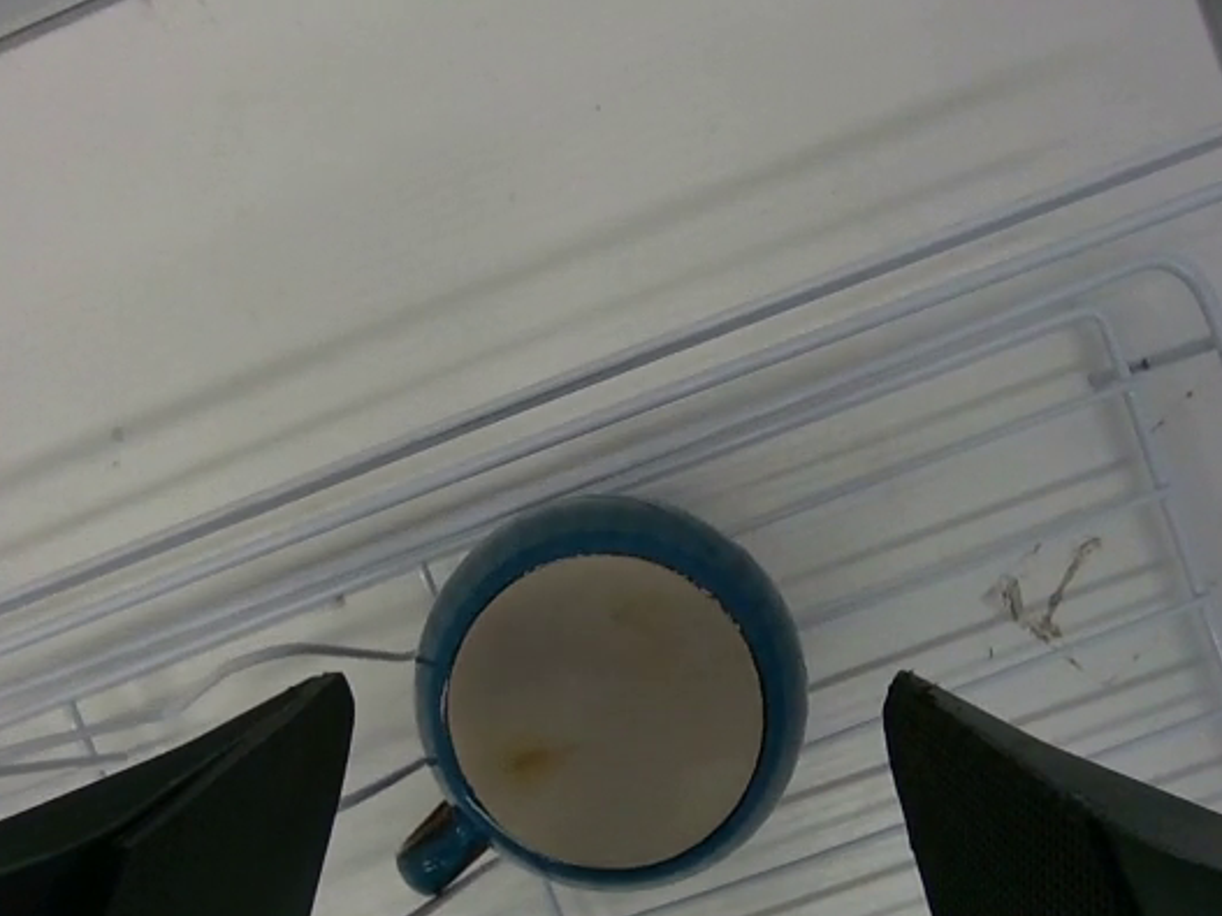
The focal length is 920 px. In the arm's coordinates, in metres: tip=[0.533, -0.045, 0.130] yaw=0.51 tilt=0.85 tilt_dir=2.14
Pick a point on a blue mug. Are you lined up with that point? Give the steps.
Blue mug: at (606, 703)
Going straight down, the gripper lands at: (623, 639)
Offset right in the image: about -0.004 m
Offset up in the image: about -0.013 m
Image right, in the arm's axes = (cos(yaw), sin(yaw)) = (cos(0.51), sin(0.51)) = (0.873, 0.488)
Image up, in the arm's axes = (-sin(yaw), cos(yaw)) = (-0.488, 0.873)
Move = offset right * image right + offset up * image up = -0.004 * (0.873, 0.488) + (-0.013) * (-0.488, 0.873) = (0.003, -0.013) m
New position = tip + move = (0.533, -0.045) + (0.003, -0.013) = (0.536, -0.058) m
Distance to move = sqrt(0.003^2 + (-0.013)^2) = 0.013 m
Lined up (within 0.02 m)? 0.013 < 0.02, so yes
